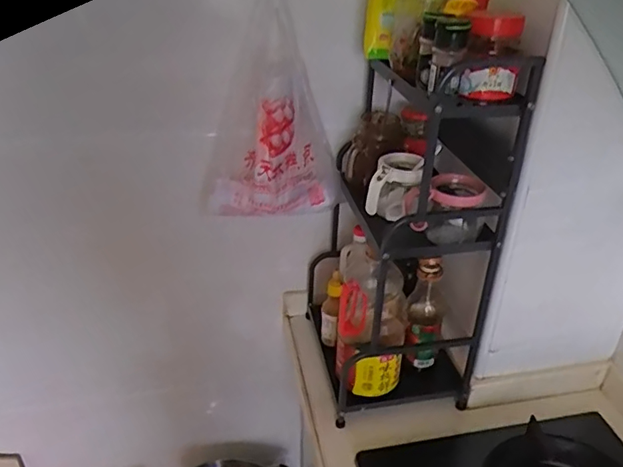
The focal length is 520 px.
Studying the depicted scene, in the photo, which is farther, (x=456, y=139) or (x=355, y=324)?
(x=355, y=324)

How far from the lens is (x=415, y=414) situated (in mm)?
904

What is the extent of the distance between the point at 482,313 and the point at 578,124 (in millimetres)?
309

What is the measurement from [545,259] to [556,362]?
0.235 meters

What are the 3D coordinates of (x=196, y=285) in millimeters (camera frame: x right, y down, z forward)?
(-251, 114, 1146)

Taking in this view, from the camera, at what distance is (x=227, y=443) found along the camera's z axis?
1372 millimetres

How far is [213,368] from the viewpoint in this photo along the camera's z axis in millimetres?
1306

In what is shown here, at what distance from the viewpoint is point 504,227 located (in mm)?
741

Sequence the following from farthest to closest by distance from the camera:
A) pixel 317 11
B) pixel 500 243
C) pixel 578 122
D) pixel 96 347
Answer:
pixel 96 347 → pixel 317 11 → pixel 500 243 → pixel 578 122

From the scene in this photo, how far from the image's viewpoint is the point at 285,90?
2.589 ft

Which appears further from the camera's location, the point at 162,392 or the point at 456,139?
the point at 162,392

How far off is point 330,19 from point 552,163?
416 mm

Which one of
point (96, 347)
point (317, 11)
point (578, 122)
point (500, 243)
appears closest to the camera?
point (578, 122)

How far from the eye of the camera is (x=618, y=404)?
91.8 centimetres

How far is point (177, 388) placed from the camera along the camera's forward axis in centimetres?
130.8

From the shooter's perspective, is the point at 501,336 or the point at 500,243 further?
the point at 501,336

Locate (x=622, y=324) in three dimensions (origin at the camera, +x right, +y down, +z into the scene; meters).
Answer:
(0.528, 0.156, 0.891)

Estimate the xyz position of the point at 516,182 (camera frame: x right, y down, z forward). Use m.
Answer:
(0.279, -0.069, 0.713)

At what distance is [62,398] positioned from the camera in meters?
1.223

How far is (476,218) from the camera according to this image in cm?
74.3

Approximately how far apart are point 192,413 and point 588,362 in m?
0.923

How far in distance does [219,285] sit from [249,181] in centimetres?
34.4

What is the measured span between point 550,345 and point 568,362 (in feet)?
0.220
